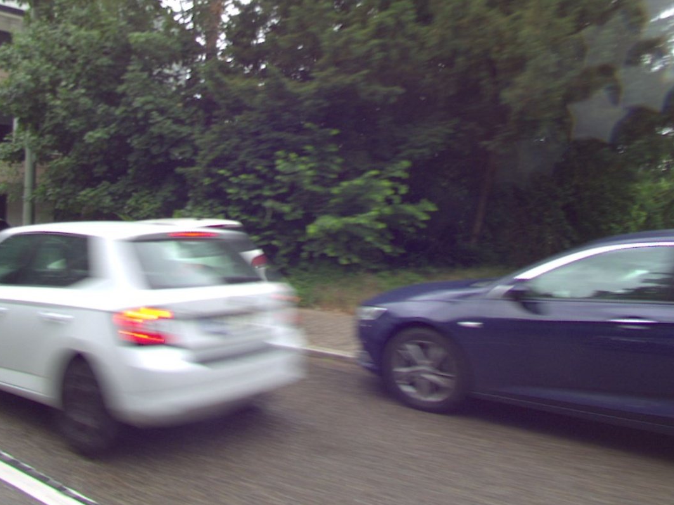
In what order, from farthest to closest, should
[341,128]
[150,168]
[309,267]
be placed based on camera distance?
1. [150,168]
2. [341,128]
3. [309,267]

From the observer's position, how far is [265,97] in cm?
959

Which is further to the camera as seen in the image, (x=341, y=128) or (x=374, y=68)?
(x=341, y=128)

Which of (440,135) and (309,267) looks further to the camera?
(440,135)

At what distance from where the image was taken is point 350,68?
33.7ft

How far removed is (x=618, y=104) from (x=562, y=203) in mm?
7704

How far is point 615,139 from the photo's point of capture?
12.7 metres

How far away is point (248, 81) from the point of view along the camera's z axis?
9.72 metres

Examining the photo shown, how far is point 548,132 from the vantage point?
35.8ft

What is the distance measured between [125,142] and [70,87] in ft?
5.73

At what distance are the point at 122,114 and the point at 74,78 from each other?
1.95 m

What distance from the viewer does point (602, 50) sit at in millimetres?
10418

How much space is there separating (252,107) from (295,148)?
2062 mm

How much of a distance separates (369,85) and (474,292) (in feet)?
18.0

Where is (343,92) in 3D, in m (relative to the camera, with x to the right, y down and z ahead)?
(0.11, -2.47, 10.00)

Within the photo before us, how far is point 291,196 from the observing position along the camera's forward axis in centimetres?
1094

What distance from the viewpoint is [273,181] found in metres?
10.5

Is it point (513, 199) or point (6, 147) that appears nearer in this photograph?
point (6, 147)

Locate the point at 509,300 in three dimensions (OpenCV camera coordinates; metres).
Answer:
(1.23, 0.33, 4.86)

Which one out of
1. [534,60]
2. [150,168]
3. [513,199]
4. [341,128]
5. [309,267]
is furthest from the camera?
[513,199]

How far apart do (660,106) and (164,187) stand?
9.17 meters

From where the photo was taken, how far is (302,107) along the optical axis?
9.69 m

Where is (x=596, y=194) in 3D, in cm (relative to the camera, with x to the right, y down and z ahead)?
(761, -171, 2008)
